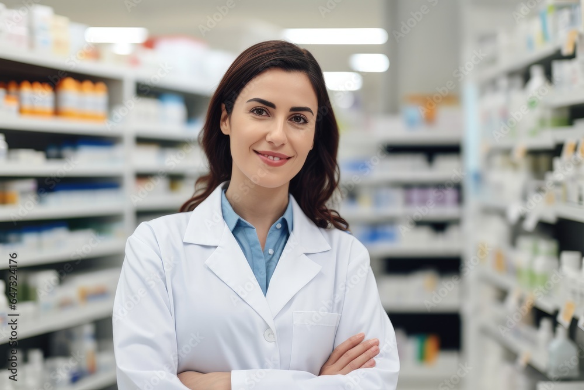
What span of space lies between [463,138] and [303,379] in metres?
4.02

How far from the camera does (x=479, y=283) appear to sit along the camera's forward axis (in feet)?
14.8

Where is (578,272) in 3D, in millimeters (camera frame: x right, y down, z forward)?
(1306, 351, 2420)

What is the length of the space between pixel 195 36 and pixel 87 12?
1.96 meters

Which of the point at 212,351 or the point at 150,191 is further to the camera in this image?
the point at 150,191

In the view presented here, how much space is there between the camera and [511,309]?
11.2ft

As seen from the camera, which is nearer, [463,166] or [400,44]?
[463,166]

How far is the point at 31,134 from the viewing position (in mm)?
3580

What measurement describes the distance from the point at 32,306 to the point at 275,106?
2265 millimetres

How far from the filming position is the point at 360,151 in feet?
19.2

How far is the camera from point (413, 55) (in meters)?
6.94

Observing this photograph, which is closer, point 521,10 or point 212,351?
point 212,351

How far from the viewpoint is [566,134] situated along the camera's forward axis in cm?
270

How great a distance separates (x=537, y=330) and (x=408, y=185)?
246cm

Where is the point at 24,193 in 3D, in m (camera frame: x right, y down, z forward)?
(-1.56, -0.01, 3.11)

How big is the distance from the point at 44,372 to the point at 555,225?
10.8 ft

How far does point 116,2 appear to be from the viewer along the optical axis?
8984 mm

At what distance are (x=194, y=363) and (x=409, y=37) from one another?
6.20 metres

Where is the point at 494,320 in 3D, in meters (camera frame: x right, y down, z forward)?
(1.56, 0.97, 4.09)

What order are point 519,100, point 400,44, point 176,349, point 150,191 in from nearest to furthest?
point 176,349, point 519,100, point 150,191, point 400,44

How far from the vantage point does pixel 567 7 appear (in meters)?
2.79

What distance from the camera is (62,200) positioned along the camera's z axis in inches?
137

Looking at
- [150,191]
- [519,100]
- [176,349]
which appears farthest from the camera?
[150,191]
